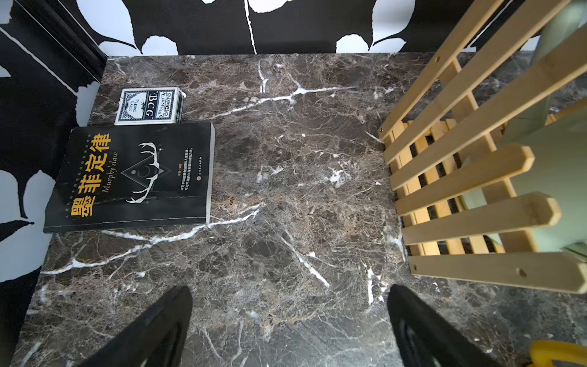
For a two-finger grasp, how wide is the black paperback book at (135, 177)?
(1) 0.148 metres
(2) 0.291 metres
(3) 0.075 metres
1
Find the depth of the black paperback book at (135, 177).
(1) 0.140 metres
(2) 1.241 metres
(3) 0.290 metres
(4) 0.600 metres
3
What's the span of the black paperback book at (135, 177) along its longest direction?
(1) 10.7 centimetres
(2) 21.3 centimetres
2
